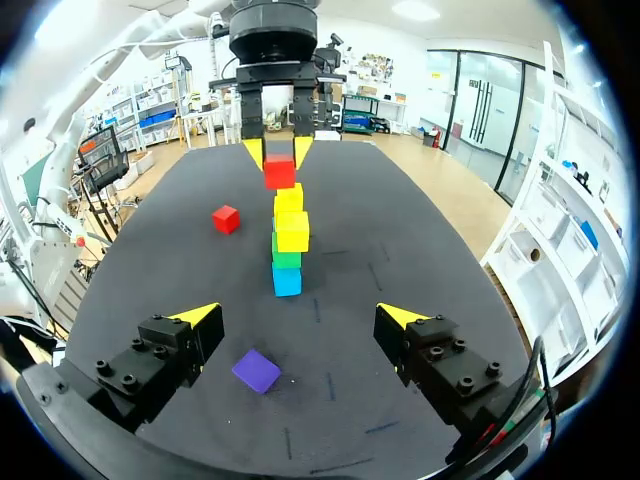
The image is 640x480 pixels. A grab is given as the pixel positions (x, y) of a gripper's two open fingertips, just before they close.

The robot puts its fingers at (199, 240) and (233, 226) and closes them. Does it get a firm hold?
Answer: No

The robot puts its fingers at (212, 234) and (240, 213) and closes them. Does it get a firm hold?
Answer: Yes

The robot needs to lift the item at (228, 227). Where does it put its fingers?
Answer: [[211, 230], [244, 217]]

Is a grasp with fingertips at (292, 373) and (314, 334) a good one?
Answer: No

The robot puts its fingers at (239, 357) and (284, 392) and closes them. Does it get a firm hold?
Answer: Yes

